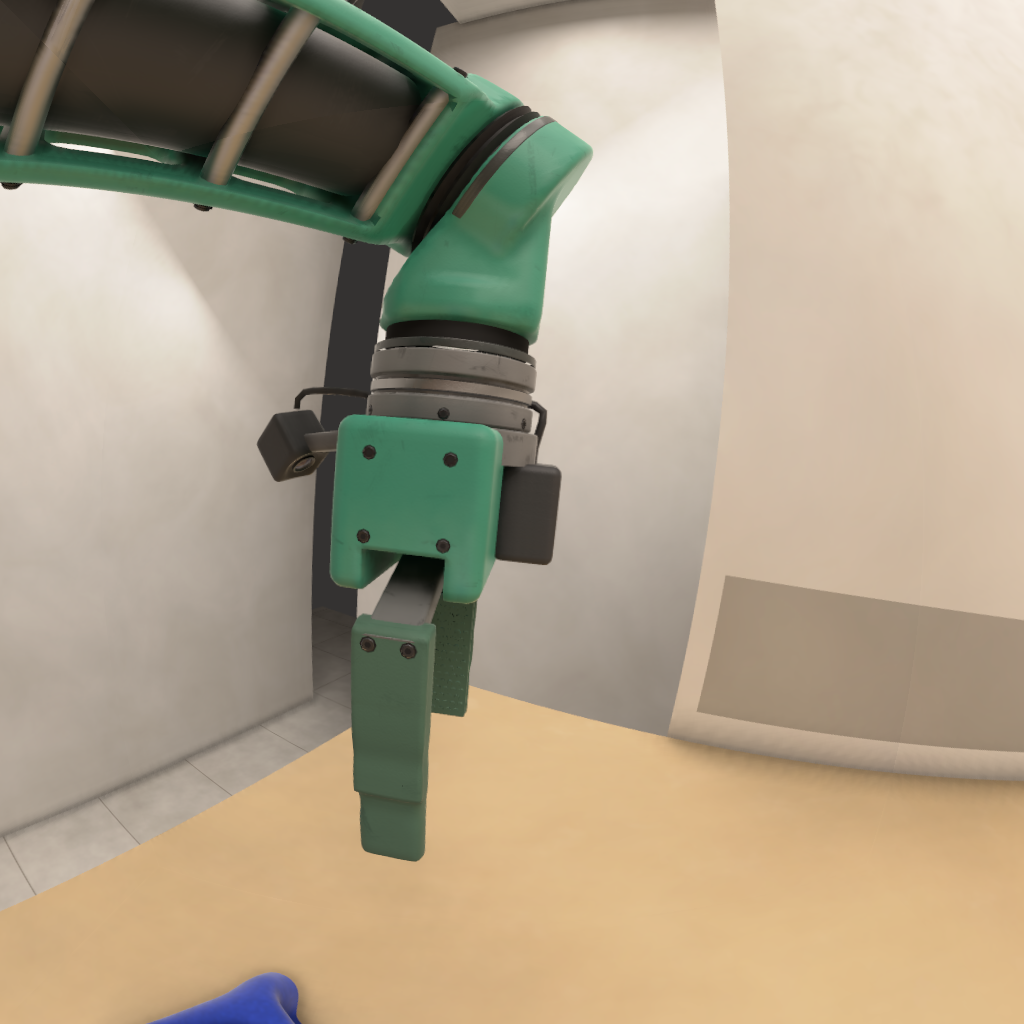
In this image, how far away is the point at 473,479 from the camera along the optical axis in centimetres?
14.5

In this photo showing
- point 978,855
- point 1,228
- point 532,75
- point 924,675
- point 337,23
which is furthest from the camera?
point 532,75

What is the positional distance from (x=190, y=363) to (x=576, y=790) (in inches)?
58.28

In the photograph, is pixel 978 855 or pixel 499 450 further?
pixel 978 855

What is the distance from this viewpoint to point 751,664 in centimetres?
38.0

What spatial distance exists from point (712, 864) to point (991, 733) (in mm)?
296

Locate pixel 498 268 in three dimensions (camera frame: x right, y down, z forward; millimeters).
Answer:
(-5, -83, 166)

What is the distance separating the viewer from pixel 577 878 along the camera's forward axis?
0.797 feet

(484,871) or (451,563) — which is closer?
(451,563)

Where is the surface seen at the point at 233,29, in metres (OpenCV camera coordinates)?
(-0.063, -0.108, 0.069)

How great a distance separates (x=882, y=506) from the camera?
330 mm

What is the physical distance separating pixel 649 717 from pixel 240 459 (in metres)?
1.410

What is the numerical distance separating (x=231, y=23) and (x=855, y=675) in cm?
49.9

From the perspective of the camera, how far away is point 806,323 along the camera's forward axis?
0.343 m

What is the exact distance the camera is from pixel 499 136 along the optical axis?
0.488 feet

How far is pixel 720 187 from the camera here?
102.5 cm

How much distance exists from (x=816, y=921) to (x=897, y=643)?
9.04 inches

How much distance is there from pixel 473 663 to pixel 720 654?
1.078m

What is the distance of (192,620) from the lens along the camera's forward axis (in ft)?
4.551

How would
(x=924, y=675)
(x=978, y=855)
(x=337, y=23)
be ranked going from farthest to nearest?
(x=924, y=675) > (x=978, y=855) > (x=337, y=23)

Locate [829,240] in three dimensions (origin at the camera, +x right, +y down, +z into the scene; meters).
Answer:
(0.254, -0.217, 0.326)

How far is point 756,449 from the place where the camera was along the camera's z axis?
14.52 inches

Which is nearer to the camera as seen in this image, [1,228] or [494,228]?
[494,228]
